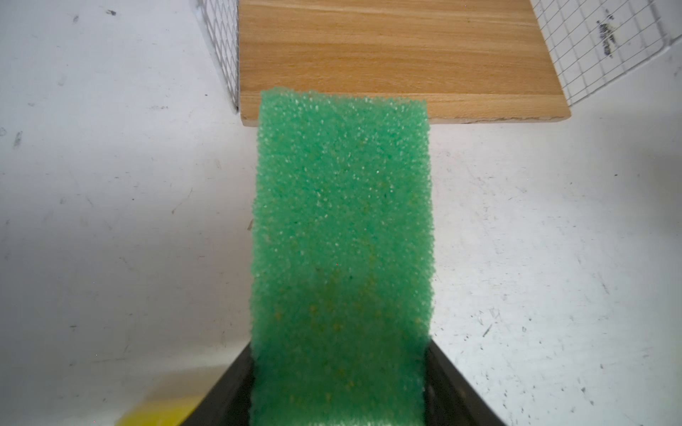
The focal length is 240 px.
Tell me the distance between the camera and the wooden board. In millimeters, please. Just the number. 216
